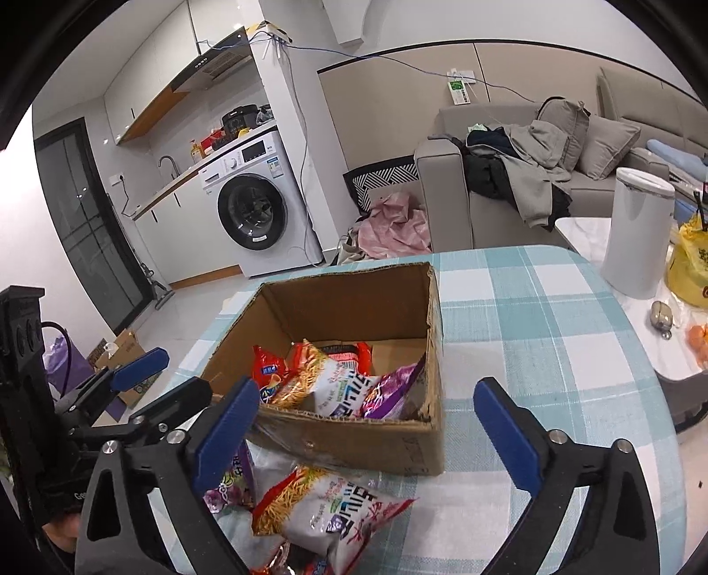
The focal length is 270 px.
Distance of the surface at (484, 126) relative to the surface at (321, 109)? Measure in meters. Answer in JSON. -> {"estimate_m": 0.975}
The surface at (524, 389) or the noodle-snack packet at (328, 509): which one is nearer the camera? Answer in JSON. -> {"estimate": "noodle-snack packet at (328, 509)"}
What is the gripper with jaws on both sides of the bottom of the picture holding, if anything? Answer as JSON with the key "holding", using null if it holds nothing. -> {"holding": null}
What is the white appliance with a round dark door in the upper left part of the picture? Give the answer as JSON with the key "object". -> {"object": "washing machine"}
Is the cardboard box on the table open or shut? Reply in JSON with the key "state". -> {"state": "open"}
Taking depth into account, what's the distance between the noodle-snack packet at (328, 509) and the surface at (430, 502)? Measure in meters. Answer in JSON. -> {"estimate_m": 0.088}
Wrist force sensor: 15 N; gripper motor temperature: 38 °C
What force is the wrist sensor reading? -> The wrist force sensor reads 15 N.
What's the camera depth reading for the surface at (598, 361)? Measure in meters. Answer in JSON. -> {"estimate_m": 0.205}
